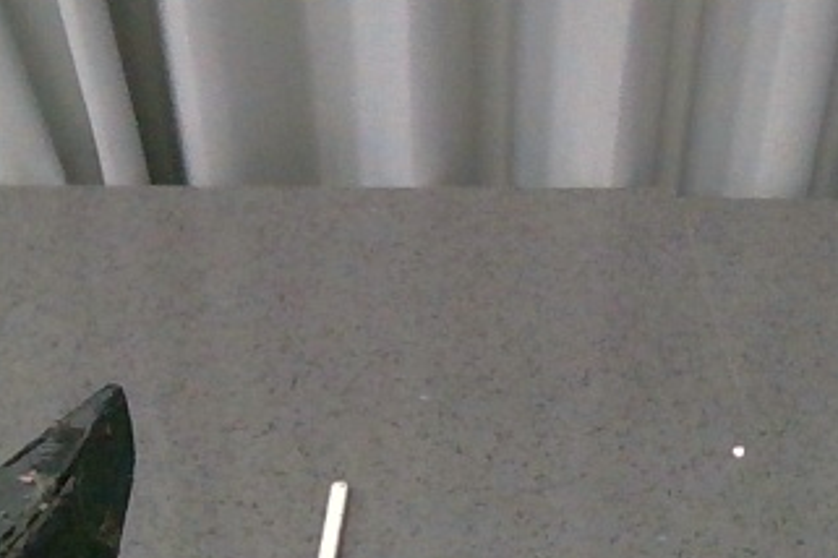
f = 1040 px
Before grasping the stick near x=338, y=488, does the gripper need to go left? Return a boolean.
True
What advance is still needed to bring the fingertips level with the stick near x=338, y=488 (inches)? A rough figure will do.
10
